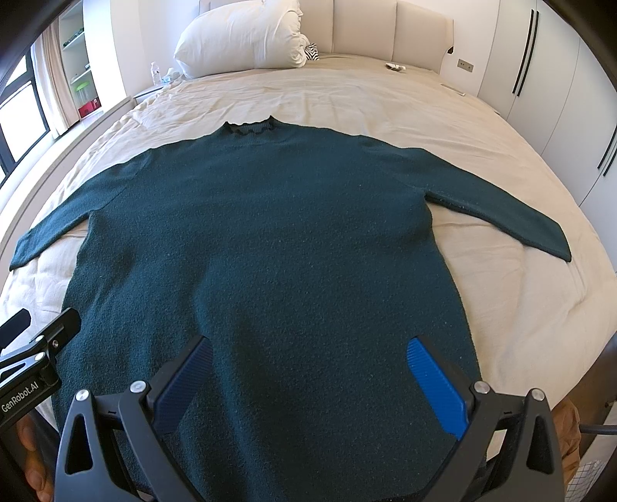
point <316, 345> distance to camera (millimetres): 175
point <314, 336> distance from lens (millimetres): 180
point <201, 439> distance from lens (millimetres): 126
point <406, 341> depth (millimetres): 178
depth of point <341, 195> (millimetres): 266
point <119, 249> depth value (millimetres): 216
d(point <406, 341>, point <341, 195>) (millimetres): 175
point <111, 239> camera range (millimetres): 223
